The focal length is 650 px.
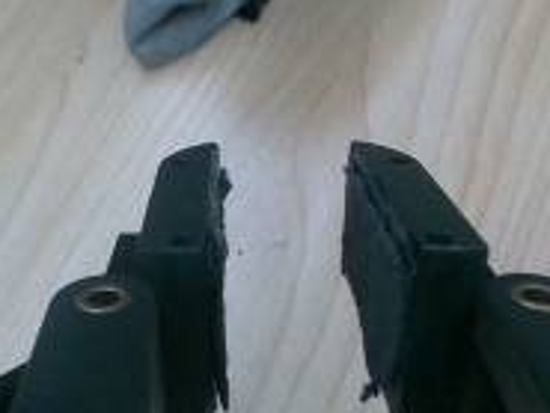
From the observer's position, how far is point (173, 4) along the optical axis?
0.225 m

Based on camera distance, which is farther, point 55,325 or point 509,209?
point 509,209

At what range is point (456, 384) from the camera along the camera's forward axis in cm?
8.6

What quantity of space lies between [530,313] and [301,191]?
0.443 feet

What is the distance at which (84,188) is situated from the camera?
22.0cm

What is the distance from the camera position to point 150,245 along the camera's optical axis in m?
0.081

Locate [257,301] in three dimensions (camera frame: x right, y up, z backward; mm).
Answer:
(-6, -29, -194)

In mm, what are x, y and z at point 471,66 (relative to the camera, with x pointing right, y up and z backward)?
(64, 46, -214)

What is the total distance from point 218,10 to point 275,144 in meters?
0.057

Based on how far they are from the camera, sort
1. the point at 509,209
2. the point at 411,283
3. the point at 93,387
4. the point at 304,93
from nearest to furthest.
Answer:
the point at 93,387 < the point at 411,283 < the point at 509,209 < the point at 304,93

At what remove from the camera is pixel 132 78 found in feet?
0.772

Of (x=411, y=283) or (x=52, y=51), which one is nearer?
(x=411, y=283)

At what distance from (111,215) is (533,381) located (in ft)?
0.560

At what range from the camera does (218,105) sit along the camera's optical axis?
224 mm

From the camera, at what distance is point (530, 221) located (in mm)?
191

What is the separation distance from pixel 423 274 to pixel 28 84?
0.205m

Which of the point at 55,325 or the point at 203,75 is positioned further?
the point at 203,75

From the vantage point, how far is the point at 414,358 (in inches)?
3.35

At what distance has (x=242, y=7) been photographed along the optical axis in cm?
23.7

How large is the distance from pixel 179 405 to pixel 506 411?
4.1 centimetres

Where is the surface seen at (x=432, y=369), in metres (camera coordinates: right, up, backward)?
(0.020, -0.021, -0.085)

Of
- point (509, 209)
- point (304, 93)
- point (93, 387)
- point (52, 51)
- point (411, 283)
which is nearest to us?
point (93, 387)

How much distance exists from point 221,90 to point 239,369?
9.7cm
